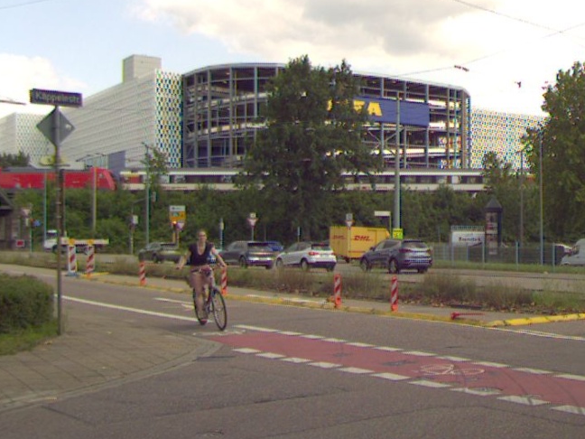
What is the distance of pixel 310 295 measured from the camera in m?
22.4

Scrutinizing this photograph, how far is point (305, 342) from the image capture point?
1293 centimetres

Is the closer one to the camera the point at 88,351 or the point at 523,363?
the point at 523,363

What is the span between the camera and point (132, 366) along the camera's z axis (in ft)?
36.7

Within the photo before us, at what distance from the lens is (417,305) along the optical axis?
1865 cm

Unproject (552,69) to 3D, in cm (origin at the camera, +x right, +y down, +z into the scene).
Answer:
(1933, -1074, 6384)

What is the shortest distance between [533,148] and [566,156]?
6273 mm

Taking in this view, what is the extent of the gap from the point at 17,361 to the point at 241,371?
286 cm

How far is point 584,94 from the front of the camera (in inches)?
2439

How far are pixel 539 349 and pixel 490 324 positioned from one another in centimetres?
299

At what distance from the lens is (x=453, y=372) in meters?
9.75

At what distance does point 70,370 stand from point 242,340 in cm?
328

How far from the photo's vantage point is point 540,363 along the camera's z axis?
10.2 metres

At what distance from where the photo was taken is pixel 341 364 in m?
10.5

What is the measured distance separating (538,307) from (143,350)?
8822 millimetres

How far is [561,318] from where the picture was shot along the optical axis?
15.3 m

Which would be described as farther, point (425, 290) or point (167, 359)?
point (425, 290)

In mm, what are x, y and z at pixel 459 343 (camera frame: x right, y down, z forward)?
(2363, 1668, 12238)

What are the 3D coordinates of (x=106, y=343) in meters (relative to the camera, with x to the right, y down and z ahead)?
(-2.56, 1.68, 13.07)

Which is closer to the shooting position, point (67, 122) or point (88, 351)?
point (88, 351)

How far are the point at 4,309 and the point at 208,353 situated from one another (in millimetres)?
3173

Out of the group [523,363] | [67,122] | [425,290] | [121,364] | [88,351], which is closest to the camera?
[523,363]

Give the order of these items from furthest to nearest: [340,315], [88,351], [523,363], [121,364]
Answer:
1. [340,315]
2. [88,351]
3. [121,364]
4. [523,363]
